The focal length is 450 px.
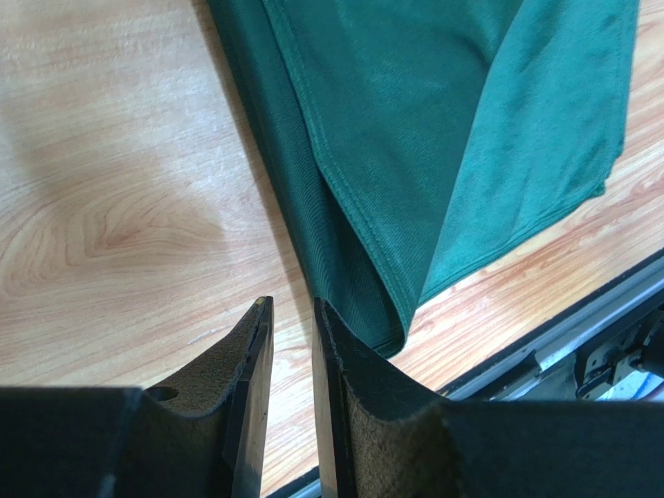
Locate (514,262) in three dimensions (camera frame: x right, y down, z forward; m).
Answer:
(0.114, 0.009, 0.293)

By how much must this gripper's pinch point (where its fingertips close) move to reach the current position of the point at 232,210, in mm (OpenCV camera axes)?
(-26, -35, 25)

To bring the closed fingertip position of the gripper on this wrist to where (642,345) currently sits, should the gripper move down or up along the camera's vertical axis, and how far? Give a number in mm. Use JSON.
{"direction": "down", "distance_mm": 66}

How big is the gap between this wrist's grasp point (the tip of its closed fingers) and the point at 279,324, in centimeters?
6.1

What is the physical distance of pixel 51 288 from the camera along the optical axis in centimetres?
14.6

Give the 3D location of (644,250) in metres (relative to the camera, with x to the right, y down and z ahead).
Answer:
(0.259, 0.002, 0.392)

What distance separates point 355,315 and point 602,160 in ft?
0.676

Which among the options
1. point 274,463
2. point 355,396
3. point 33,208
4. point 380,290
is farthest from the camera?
point 274,463

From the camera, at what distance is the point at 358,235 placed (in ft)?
0.653

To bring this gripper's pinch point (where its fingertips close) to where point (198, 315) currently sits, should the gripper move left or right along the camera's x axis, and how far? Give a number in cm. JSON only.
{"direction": "left", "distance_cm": 4.2}

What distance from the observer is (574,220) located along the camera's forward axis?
314 mm

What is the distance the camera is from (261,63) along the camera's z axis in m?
0.157

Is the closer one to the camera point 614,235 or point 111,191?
point 111,191

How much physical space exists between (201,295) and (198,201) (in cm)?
4.0

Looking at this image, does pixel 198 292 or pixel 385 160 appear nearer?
pixel 198 292

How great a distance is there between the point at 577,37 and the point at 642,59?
0.071 metres

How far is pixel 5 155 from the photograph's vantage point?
126 mm

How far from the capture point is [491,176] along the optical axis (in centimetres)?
25.1

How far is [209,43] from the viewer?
0.147 m

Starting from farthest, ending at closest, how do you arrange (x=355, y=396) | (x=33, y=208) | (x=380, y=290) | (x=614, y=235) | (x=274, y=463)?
(x=614, y=235) → (x=274, y=463) → (x=380, y=290) → (x=33, y=208) → (x=355, y=396)

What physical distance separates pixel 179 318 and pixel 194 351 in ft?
0.060

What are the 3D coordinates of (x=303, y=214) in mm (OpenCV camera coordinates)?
(-12, -14, 182)

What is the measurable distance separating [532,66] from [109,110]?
0.205 m

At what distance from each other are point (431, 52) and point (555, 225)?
0.161 metres

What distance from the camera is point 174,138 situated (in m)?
0.152

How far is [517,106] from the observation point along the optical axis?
0.243m

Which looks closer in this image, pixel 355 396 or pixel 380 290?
pixel 355 396
